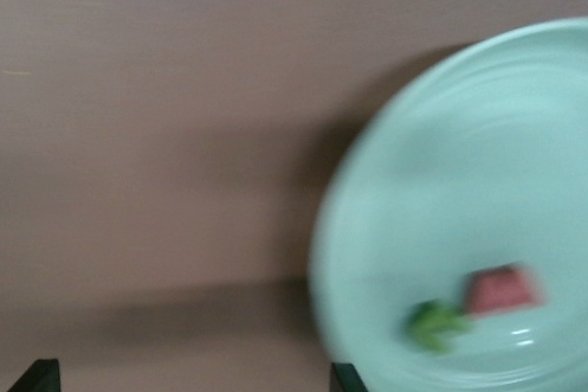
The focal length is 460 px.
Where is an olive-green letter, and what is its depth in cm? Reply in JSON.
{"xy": [435, 324], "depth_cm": 23.1}
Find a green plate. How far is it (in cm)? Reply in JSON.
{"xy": [510, 169], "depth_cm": 21.5}
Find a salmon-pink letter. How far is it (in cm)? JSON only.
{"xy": [501, 288], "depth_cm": 22.9}
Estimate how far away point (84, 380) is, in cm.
24.2
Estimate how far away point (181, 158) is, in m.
0.213
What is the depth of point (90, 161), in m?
0.212
